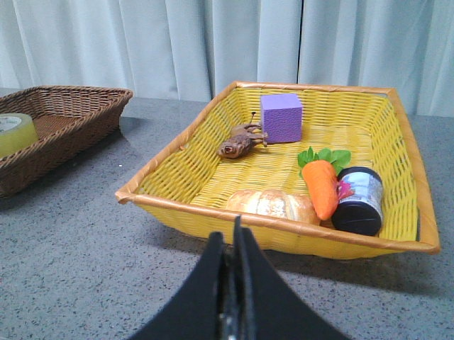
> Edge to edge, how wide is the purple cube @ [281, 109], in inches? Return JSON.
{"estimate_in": 2.5}
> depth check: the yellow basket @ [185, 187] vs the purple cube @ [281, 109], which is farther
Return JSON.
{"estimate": "purple cube"}
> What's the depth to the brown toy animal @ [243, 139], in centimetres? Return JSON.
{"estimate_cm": 52.3}
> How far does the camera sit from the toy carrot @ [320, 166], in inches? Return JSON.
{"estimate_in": 16.0}
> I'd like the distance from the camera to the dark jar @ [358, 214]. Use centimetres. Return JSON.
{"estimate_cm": 34.5}
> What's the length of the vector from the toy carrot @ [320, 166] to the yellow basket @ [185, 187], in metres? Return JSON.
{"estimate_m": 0.167}
